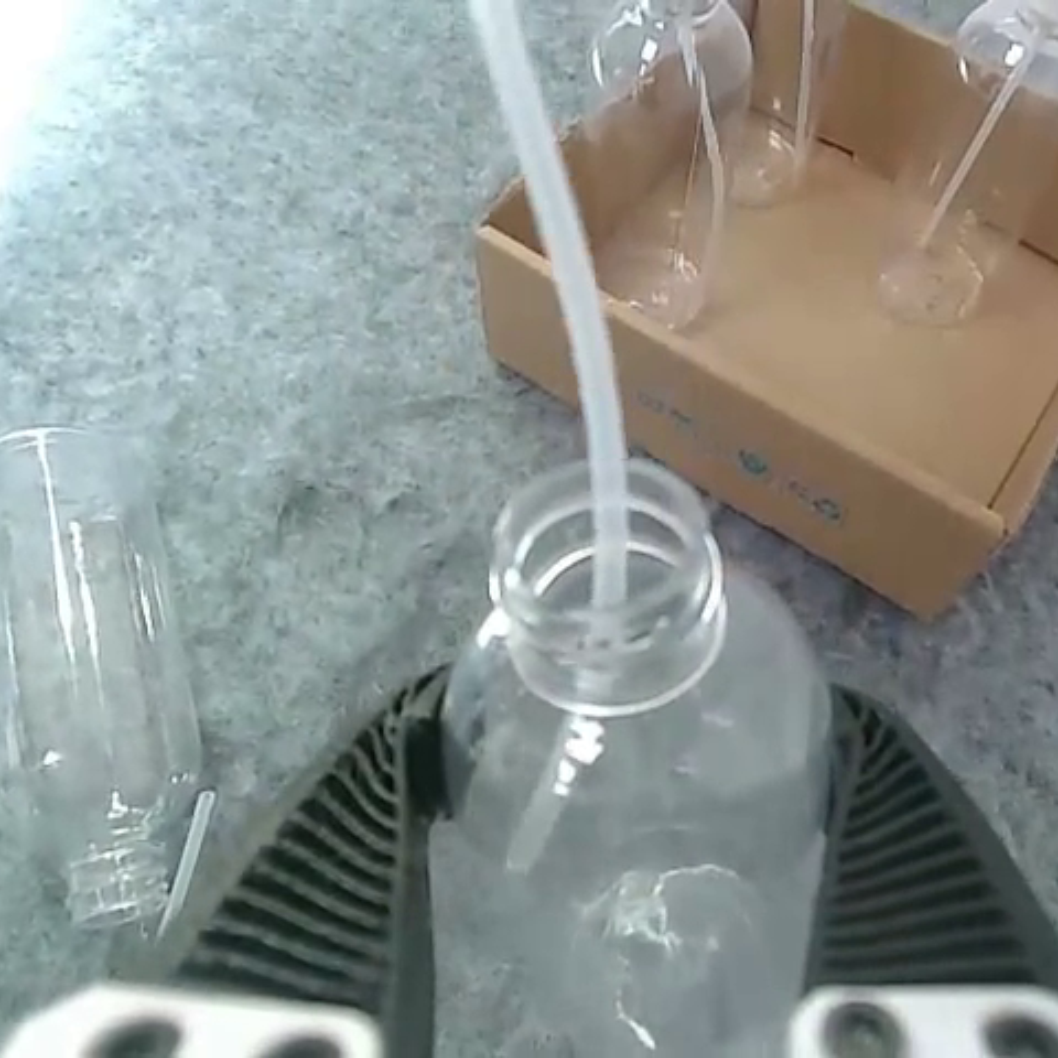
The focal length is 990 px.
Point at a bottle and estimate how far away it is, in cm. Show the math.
Location: (638, 743)
Edge pixels: (446, 761), (828, 757)
Apparent span = √((828 - 446)² + (761 - 757)²) = 382 px
Physical span ≈ 4.5 cm
Depth = focal length × physical span / apparent span = 990 × 4.5 / 382 = 11.7 cm
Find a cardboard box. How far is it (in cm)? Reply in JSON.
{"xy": [799, 417], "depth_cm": 24.0}
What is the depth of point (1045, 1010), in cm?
7.7
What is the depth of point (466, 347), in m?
0.30
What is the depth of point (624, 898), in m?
0.12
